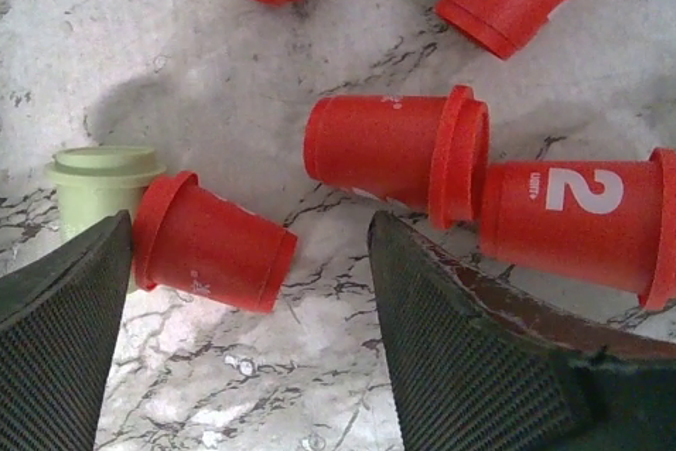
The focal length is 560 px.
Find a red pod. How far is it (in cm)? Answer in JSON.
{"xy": [214, 245], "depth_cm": 14.8}
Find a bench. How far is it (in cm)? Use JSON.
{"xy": [228, 414], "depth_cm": 17.6}
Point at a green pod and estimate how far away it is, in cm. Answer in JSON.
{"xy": [94, 181], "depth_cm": 15.5}
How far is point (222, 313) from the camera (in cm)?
17.8
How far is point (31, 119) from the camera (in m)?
0.20
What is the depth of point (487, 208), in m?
0.13
